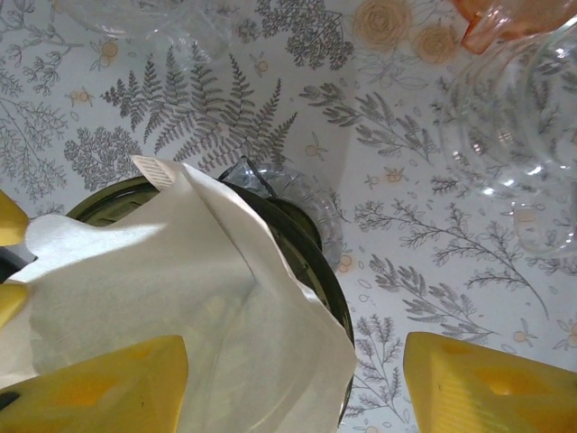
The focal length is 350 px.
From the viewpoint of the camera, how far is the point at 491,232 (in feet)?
0.839

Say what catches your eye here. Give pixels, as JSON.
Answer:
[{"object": "paper", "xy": [181, 299]}]

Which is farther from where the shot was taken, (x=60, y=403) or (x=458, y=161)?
(x=458, y=161)

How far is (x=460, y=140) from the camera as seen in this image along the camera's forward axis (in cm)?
25.3

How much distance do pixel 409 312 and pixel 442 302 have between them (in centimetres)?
2.5

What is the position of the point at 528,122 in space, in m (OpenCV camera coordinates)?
(0.168, -0.066, 0.246)

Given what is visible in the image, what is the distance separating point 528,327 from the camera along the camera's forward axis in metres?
0.258

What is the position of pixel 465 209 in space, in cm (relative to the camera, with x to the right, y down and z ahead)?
(12.8, -0.5, 25.7)

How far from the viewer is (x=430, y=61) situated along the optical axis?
0.822ft

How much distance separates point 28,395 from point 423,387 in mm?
82

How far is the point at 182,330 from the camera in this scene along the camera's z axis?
122mm

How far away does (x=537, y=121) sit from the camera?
0.245m

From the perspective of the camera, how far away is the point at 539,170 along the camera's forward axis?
24.8cm

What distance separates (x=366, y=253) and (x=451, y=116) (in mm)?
117

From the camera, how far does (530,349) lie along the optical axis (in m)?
0.260

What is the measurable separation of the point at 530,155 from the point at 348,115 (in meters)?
0.132

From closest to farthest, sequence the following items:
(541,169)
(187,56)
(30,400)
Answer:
(30,400)
(541,169)
(187,56)

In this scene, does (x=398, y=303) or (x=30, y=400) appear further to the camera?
(x=398, y=303)
